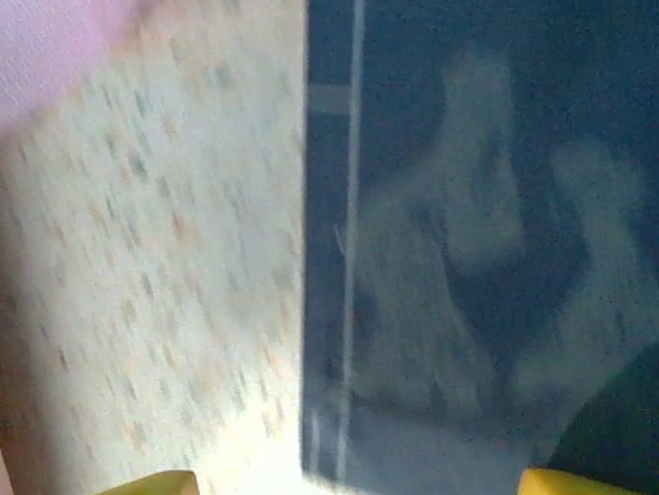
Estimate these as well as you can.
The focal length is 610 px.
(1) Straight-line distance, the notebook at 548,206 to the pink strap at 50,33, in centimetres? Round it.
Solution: 11 cm.
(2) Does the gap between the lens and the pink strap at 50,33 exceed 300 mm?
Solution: No.
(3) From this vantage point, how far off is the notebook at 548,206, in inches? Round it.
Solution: 3 in.
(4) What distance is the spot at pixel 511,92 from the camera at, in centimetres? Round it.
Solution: 8 cm.
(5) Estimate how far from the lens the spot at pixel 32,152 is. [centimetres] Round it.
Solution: 14 cm.
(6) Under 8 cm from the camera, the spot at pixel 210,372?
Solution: No.
